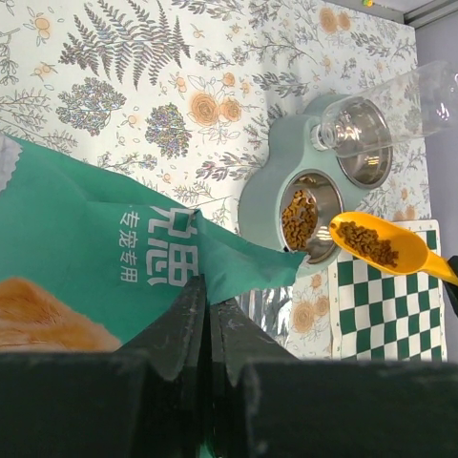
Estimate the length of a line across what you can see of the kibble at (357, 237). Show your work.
Real size: about 9.1 cm
Edge pixels: (331, 225), (397, 256)
Size in pixels = sqrt((397 - 331)^2 + (256 - 225)^2) = 73 px
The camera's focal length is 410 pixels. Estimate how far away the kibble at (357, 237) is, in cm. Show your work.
Depth = focal length * real size / size in pixels = 410 * 9.1 / 73 = 51.1 cm
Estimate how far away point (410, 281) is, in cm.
73.7
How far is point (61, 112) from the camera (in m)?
0.40
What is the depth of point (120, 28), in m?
0.44
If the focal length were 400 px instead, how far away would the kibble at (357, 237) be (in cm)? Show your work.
Depth = focal length * real size / size in pixels = 400 * 9.1 / 73 = 49.9 cm
